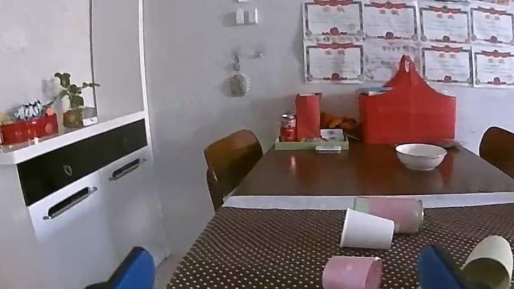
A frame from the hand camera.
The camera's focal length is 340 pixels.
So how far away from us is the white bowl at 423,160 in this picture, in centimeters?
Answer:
Roughly 98.7 centimeters.
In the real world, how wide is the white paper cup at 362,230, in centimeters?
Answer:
That'd be about 5.9 centimeters.
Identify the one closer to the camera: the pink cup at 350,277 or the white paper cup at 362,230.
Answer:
The nearer one is the pink cup.
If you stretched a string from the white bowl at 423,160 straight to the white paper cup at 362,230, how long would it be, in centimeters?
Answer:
roughly 53.1 centimeters
